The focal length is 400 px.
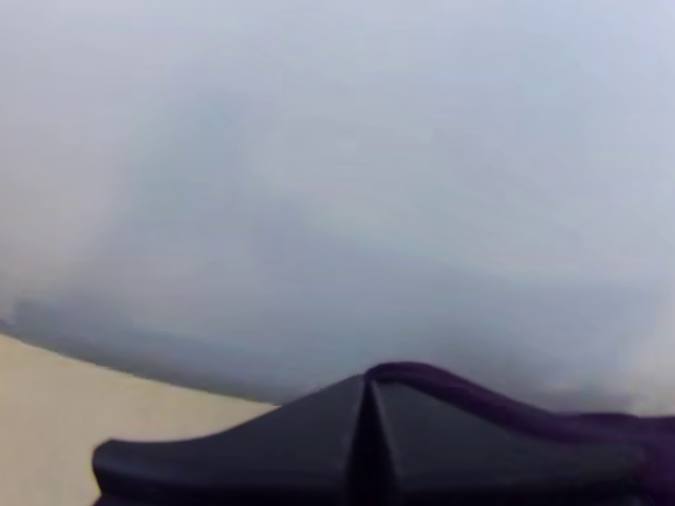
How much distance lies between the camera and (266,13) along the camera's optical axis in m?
0.29

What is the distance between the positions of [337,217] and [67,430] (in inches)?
14.63

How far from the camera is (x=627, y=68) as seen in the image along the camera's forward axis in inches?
11.57

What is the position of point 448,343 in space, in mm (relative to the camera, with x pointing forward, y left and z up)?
(551, -158, -129)

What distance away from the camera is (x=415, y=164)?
1.261ft

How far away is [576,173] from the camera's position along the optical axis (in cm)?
37.7

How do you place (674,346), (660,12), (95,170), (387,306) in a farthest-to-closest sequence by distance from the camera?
(674,346) > (387,306) > (95,170) > (660,12)

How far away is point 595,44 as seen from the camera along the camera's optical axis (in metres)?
0.29

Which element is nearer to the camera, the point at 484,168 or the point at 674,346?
the point at 484,168

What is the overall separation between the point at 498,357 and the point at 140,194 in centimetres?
54.8

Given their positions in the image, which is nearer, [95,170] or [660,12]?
[660,12]

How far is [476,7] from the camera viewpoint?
0.931ft

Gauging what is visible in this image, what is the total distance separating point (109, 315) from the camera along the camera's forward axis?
20.17 inches

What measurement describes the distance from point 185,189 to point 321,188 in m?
0.14

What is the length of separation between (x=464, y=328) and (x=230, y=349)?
0.33m

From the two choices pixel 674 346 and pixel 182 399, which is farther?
pixel 674 346

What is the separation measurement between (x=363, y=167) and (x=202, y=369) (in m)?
0.40

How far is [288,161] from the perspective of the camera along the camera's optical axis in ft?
1.26

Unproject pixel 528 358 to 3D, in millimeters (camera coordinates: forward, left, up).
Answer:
(582, -309, -169)

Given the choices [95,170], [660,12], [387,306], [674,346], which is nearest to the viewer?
[660,12]

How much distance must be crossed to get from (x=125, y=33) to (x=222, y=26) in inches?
3.84

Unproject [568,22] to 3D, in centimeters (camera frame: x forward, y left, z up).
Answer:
(27.8, -20.4, 21.6)

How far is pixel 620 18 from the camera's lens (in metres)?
0.26
